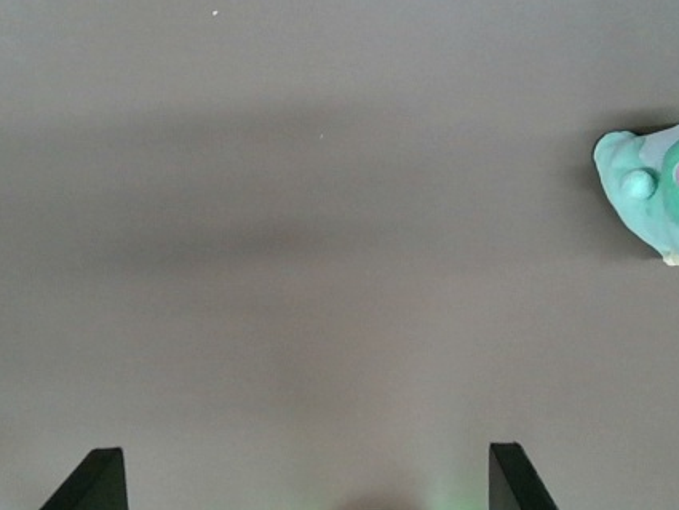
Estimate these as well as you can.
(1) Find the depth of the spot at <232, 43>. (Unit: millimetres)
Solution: roughly 524 mm
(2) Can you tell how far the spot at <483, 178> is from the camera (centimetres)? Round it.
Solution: roughly 56 cm
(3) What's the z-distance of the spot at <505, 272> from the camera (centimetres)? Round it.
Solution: roughly 59 cm
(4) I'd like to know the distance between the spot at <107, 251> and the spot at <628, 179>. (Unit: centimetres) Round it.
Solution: roughly 47 cm
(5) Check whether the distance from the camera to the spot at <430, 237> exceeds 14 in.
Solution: yes
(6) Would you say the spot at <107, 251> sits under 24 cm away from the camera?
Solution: no
